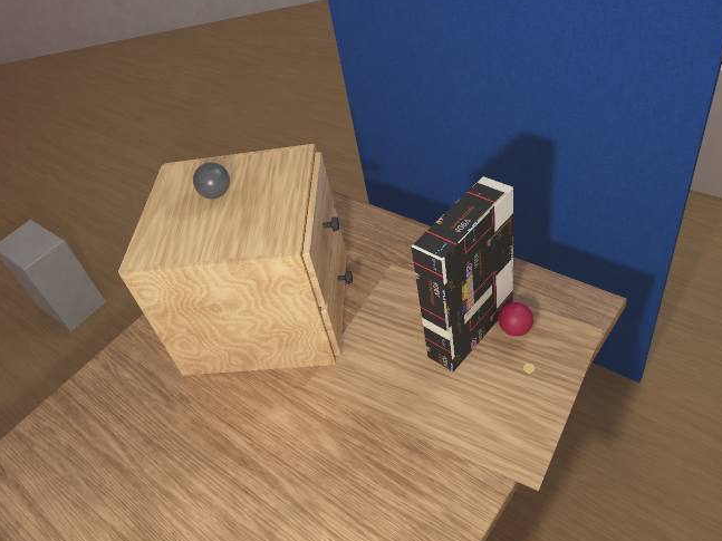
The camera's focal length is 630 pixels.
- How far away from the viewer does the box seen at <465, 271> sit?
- 1029 mm
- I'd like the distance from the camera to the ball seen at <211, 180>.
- 1092 mm
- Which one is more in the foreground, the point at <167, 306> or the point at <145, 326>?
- the point at <167, 306>
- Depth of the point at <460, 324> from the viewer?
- 1095 mm
